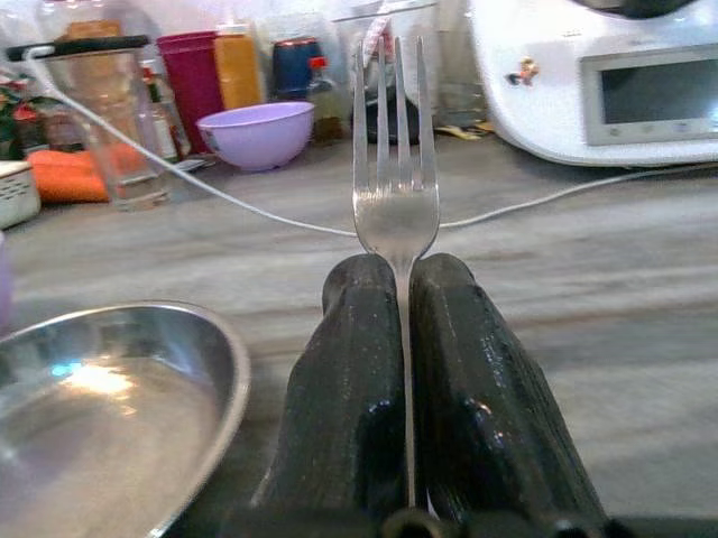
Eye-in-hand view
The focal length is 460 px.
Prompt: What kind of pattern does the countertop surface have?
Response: It has a streaky, wood-like grain pattern.

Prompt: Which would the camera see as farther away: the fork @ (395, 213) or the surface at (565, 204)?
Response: the surface at (565, 204)

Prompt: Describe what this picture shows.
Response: A gripper with two dark fingers holds a metal fork upright over a streaky grey counter, with a shiny metal bowl to the left and bottles, a purple bowl and a white appliance in the background.

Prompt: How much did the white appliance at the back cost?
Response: I can't tell its price from the photo.

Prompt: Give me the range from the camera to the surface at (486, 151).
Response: 20.1 in

